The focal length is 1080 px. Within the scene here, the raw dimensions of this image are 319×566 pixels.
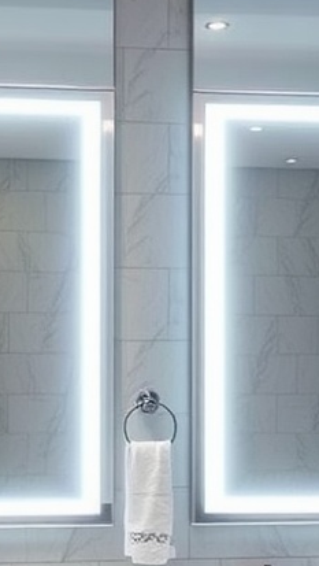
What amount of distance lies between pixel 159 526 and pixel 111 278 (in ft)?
2.23

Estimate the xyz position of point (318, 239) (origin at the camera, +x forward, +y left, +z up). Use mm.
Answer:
(3043, -444, 120)

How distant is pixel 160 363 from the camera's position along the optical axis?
2944 millimetres

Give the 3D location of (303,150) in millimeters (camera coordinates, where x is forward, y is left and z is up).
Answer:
(3051, -399, 365)

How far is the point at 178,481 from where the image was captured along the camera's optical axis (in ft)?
9.59

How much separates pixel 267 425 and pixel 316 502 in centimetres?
26

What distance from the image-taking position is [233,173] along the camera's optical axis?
3021 mm

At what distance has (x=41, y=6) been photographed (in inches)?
116

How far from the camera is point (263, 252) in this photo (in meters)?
3.02

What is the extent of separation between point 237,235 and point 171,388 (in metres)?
0.46

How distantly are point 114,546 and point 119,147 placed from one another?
109 centimetres

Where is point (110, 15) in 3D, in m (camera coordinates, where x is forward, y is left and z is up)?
(2.97, 0.13, 0.71)

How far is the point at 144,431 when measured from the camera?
2927 mm

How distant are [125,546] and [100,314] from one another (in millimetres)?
624

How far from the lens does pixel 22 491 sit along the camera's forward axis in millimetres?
2889

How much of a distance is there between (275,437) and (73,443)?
0.56m

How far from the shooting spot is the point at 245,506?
2.93m

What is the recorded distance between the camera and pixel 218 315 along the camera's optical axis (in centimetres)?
297
